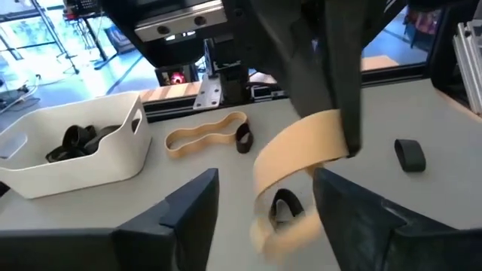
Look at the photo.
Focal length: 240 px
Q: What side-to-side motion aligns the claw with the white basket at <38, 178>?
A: Looks like 28.6cm to the left.
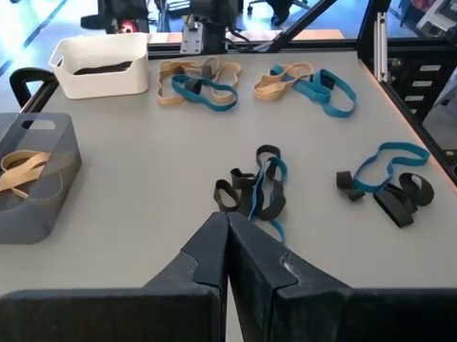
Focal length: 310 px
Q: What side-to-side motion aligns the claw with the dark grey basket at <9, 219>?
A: Looks like 23.4cm to the left.
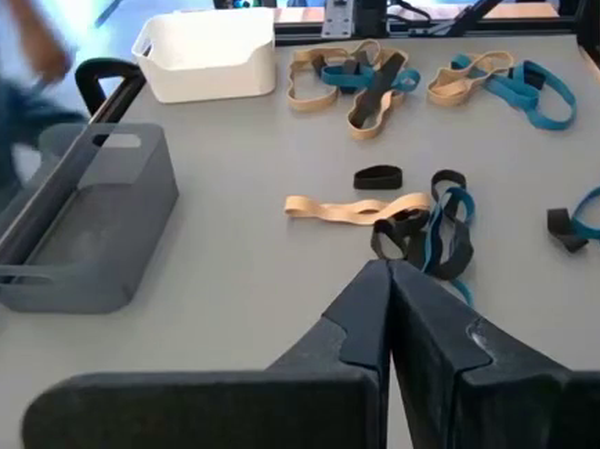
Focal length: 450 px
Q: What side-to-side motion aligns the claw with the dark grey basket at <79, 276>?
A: Looks like 22.9cm to the left.
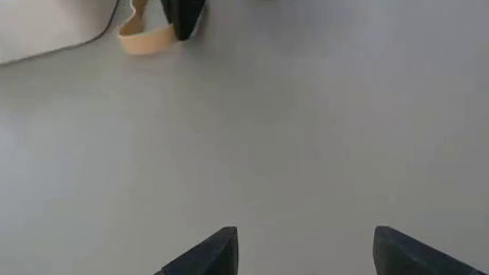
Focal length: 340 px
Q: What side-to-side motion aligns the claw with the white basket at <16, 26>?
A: Looks like 24.0cm to the left.
